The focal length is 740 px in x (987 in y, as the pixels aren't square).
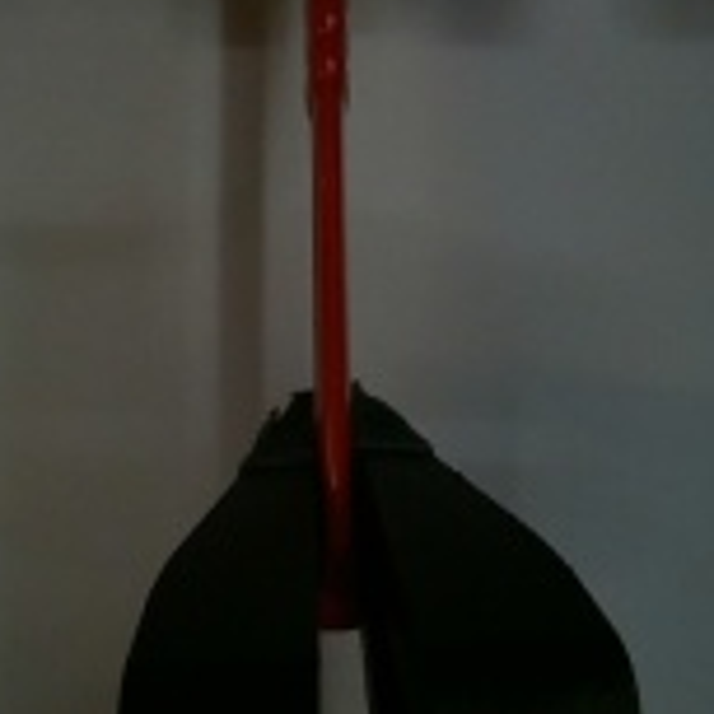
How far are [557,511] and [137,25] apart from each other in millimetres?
121

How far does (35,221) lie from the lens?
0.160m

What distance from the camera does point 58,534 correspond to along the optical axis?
16.0 cm

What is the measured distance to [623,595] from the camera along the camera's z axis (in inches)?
6.33

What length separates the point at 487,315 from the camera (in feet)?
0.526

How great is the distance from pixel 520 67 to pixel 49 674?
0.476ft

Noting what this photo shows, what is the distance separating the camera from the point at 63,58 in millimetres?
159

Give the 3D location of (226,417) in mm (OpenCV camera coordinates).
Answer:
(-29, 10, 160)

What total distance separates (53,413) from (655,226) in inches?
5.27

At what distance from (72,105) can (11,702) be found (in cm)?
10.4

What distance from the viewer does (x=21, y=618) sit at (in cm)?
16.0

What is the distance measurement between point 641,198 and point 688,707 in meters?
0.082

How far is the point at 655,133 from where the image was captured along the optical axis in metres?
0.160

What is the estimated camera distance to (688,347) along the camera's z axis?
16.0cm

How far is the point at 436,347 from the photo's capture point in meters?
0.160

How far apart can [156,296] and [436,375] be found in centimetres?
6.3

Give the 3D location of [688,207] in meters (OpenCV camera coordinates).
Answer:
(0.068, -0.023, 0.160)

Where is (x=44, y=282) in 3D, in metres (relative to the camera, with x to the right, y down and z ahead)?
(-0.071, -0.013, 0.160)
